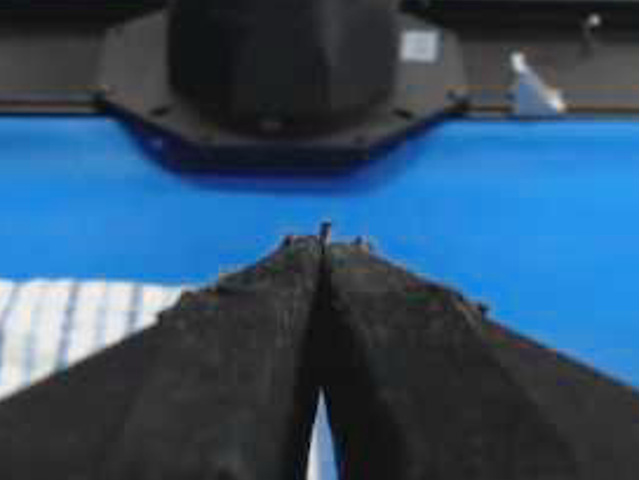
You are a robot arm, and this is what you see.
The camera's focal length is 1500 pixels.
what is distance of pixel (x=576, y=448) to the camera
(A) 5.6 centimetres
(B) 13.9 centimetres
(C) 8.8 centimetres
(C) 8.8 centimetres
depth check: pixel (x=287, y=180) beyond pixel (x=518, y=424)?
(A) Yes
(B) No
(A) Yes
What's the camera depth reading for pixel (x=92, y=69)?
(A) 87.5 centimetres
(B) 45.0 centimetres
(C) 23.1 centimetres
(A) 87.5 centimetres
